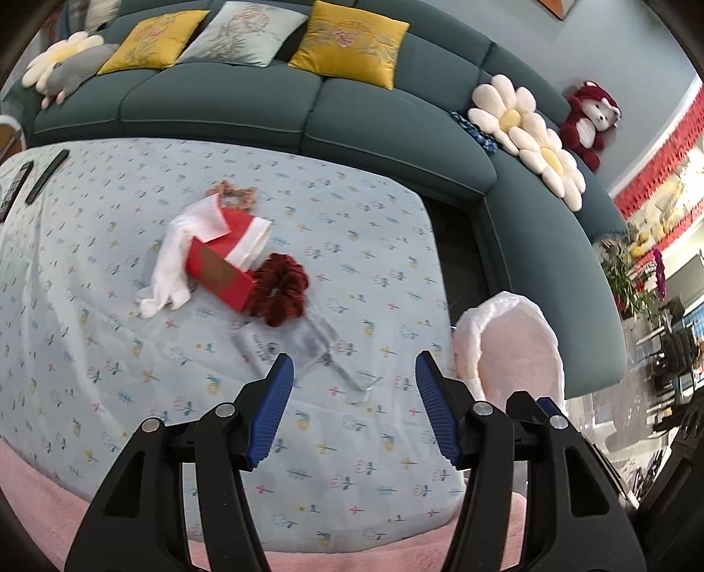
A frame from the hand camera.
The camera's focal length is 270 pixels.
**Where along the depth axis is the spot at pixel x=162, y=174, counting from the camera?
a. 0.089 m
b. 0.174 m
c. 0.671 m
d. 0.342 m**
d.

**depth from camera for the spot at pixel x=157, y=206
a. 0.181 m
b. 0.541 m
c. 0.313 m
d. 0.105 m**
c.

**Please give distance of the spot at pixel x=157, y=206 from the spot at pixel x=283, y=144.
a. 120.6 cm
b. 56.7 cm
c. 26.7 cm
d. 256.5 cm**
b.

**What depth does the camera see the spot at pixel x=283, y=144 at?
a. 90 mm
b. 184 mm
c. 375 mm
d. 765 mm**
d.

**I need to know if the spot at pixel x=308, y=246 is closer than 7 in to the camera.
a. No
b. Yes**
a.

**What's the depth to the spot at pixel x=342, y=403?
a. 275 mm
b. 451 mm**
a.

